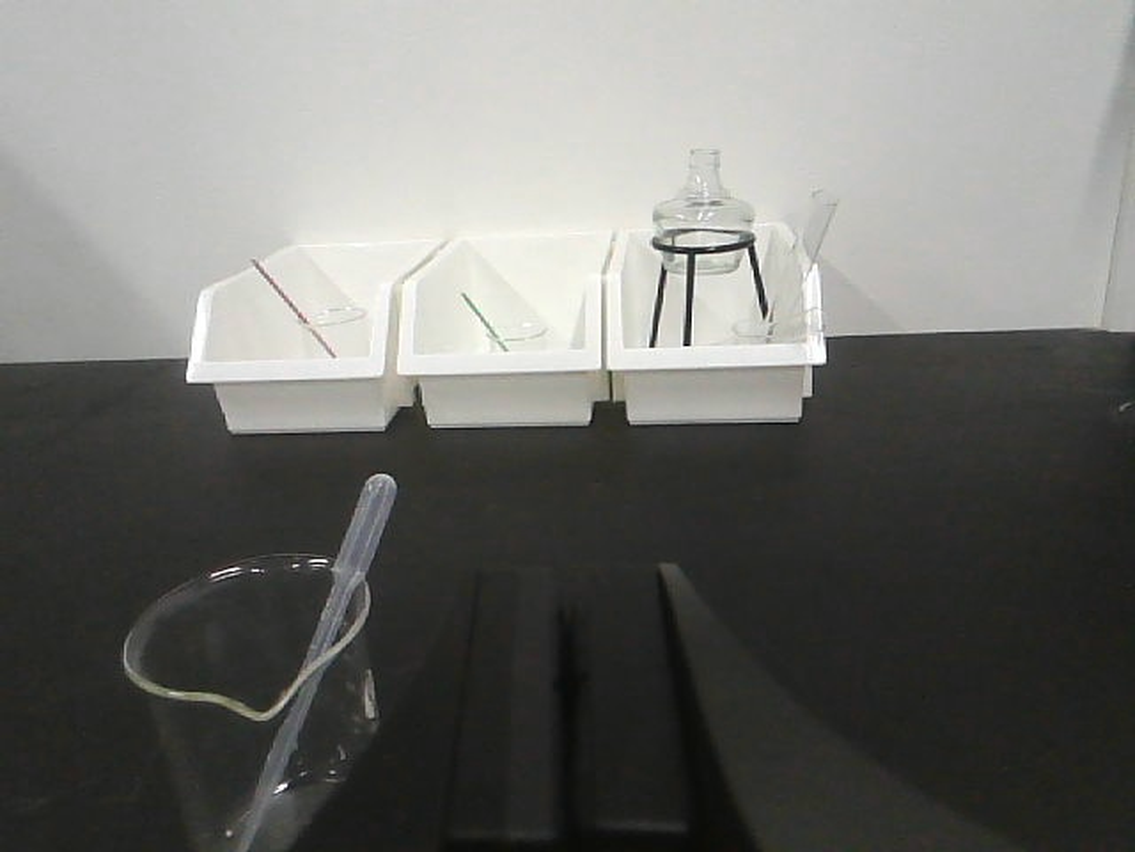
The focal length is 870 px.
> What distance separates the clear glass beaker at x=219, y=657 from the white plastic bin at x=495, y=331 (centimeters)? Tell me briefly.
Best guess: 52.6 cm.
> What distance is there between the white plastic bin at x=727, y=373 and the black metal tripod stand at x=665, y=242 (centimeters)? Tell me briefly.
Straight line: 11.5 cm.
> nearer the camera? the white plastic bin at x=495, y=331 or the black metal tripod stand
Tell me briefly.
The closer one is the black metal tripod stand.
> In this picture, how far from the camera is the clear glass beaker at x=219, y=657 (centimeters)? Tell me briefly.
The clear glass beaker at x=219, y=657 sits about 30.7 cm away.
